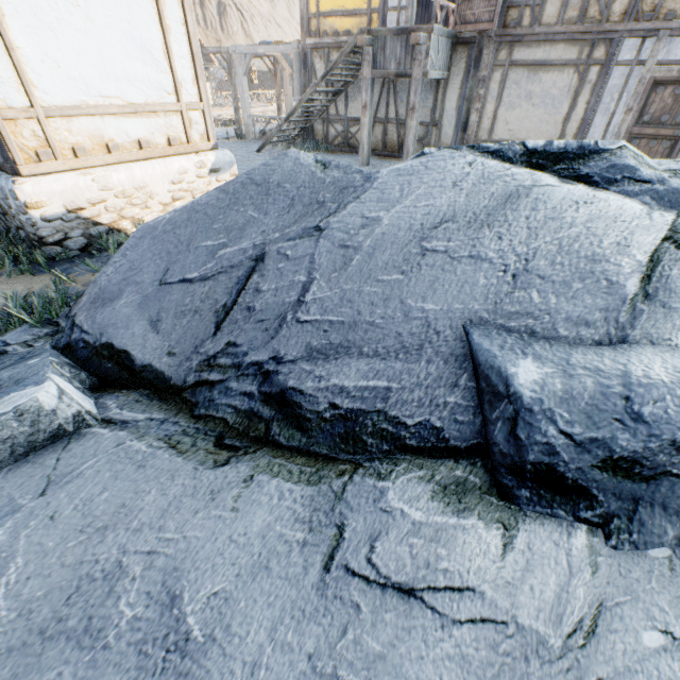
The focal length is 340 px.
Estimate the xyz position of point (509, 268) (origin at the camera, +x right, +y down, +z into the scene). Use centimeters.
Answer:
(106, -45, 212)

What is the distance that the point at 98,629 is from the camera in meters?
1.43

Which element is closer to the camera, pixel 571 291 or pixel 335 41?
pixel 571 291

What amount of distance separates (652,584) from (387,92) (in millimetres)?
12421

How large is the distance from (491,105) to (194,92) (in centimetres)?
789

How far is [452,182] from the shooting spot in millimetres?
2383

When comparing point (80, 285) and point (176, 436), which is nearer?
point (176, 436)

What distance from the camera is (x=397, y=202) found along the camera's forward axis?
7.86ft

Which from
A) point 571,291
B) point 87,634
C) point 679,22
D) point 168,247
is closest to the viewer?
point 87,634

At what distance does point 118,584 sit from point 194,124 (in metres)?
6.53

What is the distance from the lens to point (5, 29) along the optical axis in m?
3.76

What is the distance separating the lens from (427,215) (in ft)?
7.55

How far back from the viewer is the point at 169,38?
16.4 feet

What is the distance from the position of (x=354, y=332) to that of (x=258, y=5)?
99.5 metres

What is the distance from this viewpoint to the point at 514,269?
6.93 feet

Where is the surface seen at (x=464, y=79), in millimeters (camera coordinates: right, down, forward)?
(3405, -7114, 9273)

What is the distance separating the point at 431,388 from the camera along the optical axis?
79.0 inches

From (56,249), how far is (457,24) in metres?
10.5

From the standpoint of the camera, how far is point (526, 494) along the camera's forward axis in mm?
1821

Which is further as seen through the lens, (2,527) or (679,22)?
(679,22)

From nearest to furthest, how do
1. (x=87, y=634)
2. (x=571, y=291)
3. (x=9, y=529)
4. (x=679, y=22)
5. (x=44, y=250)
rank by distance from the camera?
(x=87, y=634) < (x=9, y=529) < (x=571, y=291) < (x=44, y=250) < (x=679, y=22)

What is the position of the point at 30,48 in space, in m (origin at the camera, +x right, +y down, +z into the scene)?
(-3.63, -3.42, 3.98)

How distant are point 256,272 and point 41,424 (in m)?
1.59
